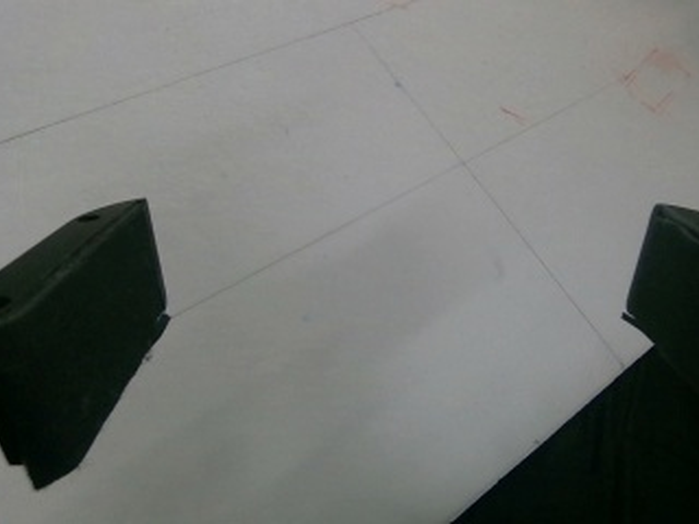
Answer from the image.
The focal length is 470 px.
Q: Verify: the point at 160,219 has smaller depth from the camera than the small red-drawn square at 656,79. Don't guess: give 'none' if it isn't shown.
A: Yep.
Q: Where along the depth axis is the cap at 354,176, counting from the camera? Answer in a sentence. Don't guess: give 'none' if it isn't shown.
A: none
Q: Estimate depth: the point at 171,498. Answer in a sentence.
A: Its depth is about 5.5 inches.
